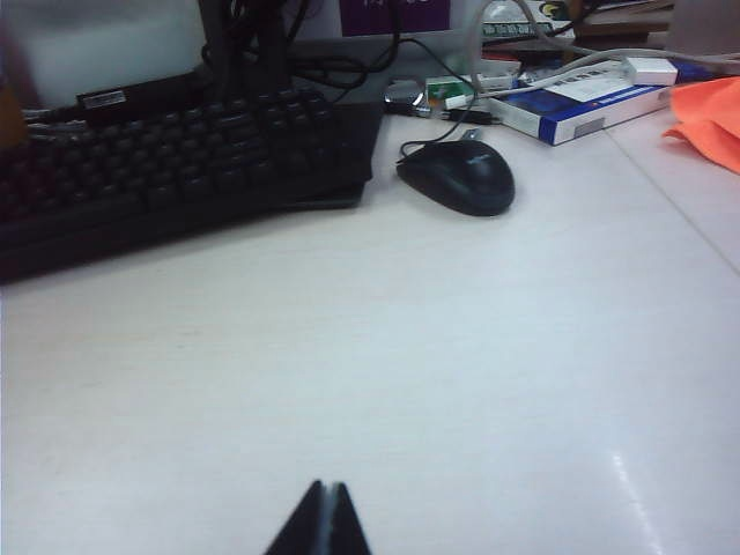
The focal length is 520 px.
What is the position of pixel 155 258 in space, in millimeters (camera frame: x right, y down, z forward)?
(-160, -15, 377)

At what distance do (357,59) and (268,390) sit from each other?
15.86 inches

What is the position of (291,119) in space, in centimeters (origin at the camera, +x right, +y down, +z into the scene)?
(-7.3, -13.1, 43.4)

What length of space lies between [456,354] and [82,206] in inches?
10.50

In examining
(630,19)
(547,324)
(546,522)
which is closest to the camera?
(546,522)

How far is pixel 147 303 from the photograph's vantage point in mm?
336

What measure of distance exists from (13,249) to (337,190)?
0.730ft

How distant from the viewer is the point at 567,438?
23.9 centimetres

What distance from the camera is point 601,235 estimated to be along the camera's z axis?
0.363 meters

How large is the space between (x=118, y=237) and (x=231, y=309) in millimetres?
106

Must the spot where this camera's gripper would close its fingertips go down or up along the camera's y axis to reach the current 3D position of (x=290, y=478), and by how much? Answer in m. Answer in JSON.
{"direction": "down", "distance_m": 0.050}

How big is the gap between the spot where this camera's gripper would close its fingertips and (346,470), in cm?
14.7

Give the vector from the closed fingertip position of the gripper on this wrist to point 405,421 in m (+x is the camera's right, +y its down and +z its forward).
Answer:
(0.021, 0.031, 0.157)

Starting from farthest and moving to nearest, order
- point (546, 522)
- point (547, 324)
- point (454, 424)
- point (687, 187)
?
1. point (687, 187)
2. point (547, 324)
3. point (454, 424)
4. point (546, 522)

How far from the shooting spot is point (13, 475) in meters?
0.242

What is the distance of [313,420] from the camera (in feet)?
0.841

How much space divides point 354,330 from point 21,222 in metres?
0.231

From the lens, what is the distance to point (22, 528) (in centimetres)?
22.1

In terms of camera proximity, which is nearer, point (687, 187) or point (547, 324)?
point (547, 324)

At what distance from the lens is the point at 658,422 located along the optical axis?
0.797 ft

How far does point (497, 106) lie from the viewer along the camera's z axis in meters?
0.520

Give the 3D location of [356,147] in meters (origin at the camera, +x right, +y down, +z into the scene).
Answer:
(-0.018, -0.103, 0.410)

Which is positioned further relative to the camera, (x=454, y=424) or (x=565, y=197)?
(x=565, y=197)

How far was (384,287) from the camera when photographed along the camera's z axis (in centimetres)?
33.3

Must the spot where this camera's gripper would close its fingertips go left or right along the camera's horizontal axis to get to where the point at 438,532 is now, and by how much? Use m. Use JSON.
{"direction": "right", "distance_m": 0.033}

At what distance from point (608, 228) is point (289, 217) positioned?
235 mm

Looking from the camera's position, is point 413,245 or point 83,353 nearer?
point 83,353
